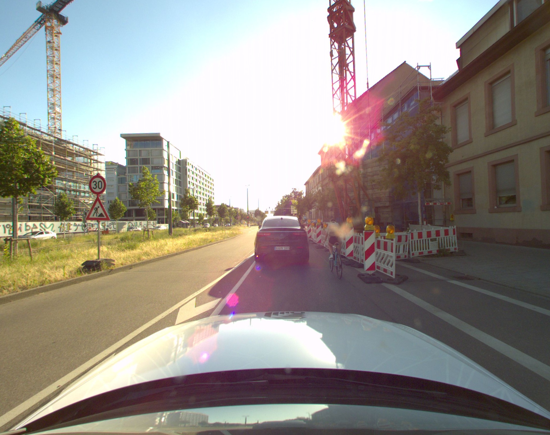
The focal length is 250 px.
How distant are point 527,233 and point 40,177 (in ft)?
63.9

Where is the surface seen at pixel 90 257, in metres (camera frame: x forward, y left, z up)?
(10.03, 7.29, -1.56)

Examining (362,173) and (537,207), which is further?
(362,173)

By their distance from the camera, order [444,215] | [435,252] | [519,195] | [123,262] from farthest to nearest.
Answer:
[444,215]
[519,195]
[435,252]
[123,262]

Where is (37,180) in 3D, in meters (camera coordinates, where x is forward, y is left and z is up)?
(10.18, 9.46, 1.45)

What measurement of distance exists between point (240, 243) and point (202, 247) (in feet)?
12.0

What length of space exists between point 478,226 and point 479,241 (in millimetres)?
751

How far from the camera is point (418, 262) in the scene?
8.66 metres

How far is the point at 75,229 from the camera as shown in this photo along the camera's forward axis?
4882 centimetres

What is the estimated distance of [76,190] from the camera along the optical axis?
186 feet

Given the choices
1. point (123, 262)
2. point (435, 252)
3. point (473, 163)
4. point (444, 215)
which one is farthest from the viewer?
point (444, 215)

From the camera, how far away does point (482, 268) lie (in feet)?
23.0

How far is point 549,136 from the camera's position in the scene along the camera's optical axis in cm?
876

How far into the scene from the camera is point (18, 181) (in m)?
10.1

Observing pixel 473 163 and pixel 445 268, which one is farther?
pixel 473 163

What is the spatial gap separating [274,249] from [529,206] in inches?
404

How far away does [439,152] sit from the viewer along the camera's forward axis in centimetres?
992

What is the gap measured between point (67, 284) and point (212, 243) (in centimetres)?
1037

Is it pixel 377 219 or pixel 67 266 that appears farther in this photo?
pixel 377 219

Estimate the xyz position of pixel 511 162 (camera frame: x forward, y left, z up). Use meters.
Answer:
(10.42, -10.20, 2.34)

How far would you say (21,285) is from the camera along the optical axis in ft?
19.0

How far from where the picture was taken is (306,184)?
2817 inches

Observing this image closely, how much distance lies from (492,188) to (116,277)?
15309mm
